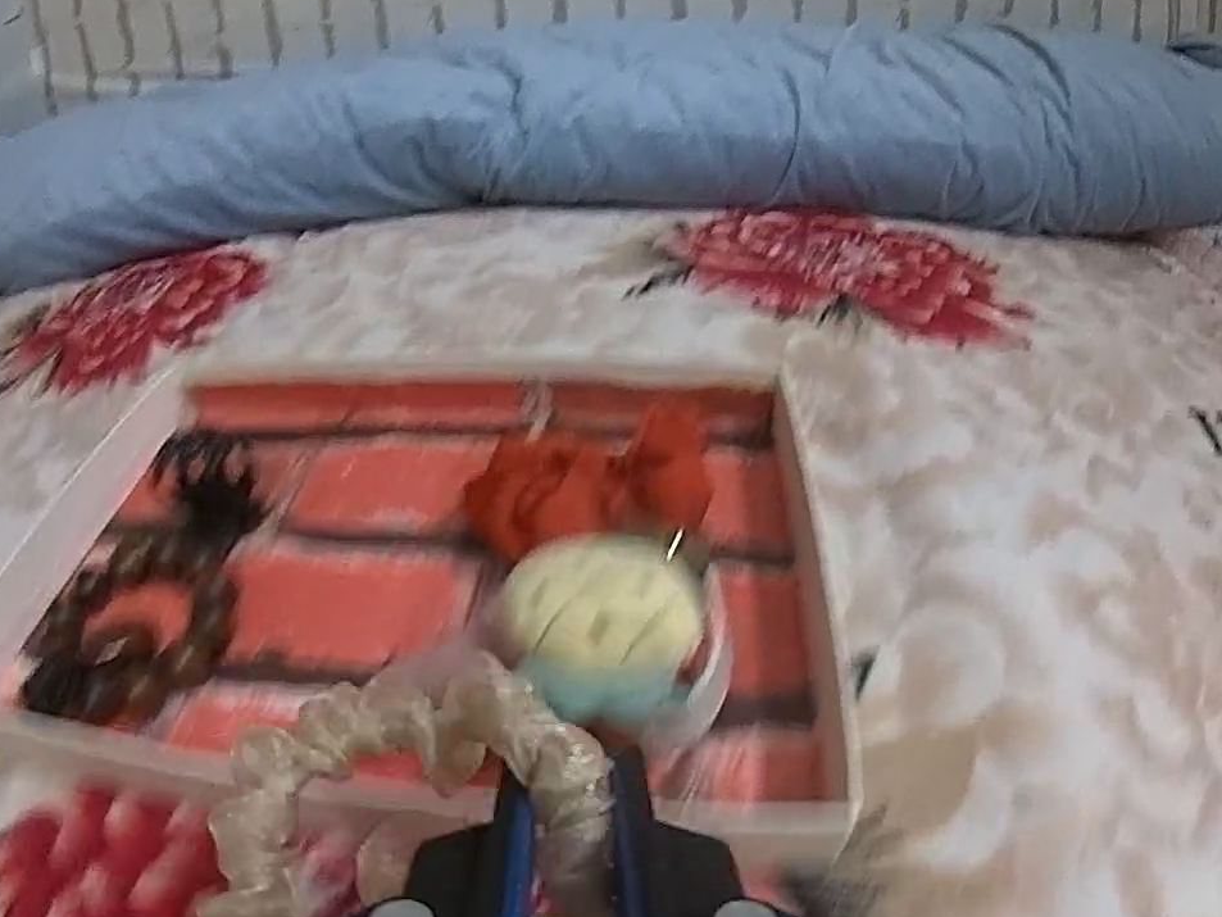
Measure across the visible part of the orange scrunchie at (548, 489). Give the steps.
True size: about 9.4 cm
Opposite edges: (465, 504), (705, 460)
Size in the image = sqrt((705 - 465)^2 + (504 - 460)^2) = 244 px
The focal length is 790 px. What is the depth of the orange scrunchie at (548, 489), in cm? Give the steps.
Depth = focal length * true size / size in the image = 790 * 9.4 / 244 = 30.4 cm
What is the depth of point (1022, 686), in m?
0.247
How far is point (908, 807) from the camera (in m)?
0.224
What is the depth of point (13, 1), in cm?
76.9
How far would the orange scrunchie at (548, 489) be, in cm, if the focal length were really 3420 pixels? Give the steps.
Depth = focal length * true size / size in the image = 3420 * 9.4 / 244 = 131.8 cm
